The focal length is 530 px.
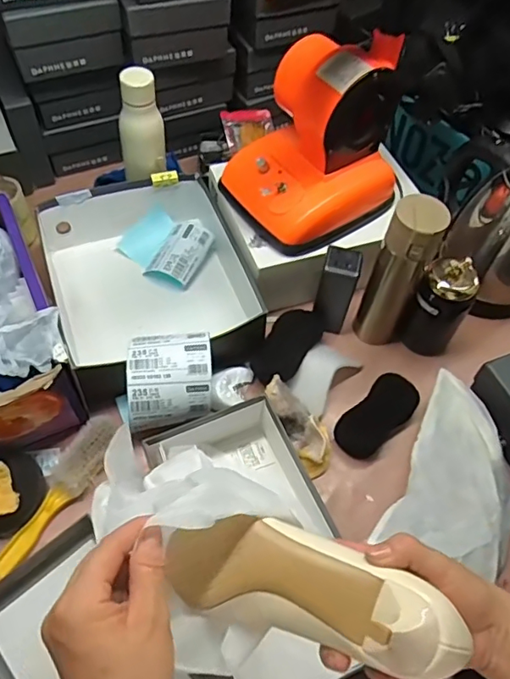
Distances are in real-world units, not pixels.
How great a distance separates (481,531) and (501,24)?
0.829m

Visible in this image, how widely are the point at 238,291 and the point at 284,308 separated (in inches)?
3.10

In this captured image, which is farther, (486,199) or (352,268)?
(486,199)

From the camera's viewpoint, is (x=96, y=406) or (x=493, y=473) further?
(x=96, y=406)

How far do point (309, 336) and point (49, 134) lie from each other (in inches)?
21.65

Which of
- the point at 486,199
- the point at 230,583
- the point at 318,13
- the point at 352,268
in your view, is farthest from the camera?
the point at 318,13

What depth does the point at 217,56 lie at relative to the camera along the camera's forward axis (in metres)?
0.868

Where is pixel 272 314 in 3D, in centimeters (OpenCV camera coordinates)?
(2.6, -3.8, 81.4)

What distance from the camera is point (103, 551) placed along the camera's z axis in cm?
32.1

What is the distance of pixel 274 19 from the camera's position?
2.818 ft

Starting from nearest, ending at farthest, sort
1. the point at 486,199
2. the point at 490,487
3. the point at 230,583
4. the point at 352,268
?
1. the point at 230,583
2. the point at 490,487
3. the point at 352,268
4. the point at 486,199

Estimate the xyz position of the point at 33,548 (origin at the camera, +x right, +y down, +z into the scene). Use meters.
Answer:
(-0.251, 0.237, 0.607)

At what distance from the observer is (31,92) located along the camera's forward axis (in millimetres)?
830

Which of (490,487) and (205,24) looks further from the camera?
(205,24)

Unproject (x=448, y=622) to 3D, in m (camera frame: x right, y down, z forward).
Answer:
(0.116, 0.170, 0.321)

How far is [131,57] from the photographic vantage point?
81.3cm

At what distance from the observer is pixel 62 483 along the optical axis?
0.619 metres

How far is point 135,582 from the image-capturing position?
0.317 m

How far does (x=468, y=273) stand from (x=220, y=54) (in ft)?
1.742

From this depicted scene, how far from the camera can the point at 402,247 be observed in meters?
0.634

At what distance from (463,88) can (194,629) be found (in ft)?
2.833

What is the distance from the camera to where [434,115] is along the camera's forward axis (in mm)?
868

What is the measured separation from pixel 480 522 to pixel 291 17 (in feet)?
2.613
